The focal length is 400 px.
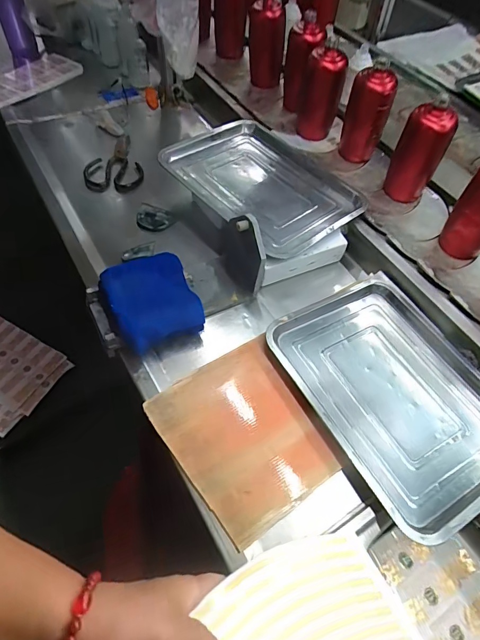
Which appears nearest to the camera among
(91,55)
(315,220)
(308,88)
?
(315,220)

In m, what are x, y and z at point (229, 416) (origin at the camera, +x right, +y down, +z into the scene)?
(-0.015, 0.131, 0.541)

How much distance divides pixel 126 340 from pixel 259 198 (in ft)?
1.23

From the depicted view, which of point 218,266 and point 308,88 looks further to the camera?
point 308,88

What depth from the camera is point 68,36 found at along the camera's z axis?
1.06 m

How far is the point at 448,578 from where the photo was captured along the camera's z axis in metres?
0.56

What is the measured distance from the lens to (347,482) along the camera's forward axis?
502 mm

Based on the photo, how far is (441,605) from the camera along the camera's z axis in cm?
54.3

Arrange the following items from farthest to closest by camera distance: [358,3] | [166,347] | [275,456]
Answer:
1. [358,3]
2. [166,347]
3. [275,456]

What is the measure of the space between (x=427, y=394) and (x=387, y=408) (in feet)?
0.24

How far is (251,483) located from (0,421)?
92.2 cm

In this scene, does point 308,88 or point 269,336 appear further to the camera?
point 308,88

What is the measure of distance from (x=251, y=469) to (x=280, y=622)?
17.9 cm

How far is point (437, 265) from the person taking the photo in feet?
2.34

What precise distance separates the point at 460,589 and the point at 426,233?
22.82 inches

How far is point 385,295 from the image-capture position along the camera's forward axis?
2.253ft

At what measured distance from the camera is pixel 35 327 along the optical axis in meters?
1.56

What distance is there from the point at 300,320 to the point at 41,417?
0.85m

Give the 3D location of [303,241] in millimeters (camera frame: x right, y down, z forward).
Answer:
(110, -135, 685)

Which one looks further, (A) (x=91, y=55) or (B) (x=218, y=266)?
(A) (x=91, y=55)

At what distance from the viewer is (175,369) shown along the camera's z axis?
59.4 centimetres

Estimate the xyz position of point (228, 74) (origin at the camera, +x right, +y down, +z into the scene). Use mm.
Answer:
(-31, -657, 1070)

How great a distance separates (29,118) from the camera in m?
0.94
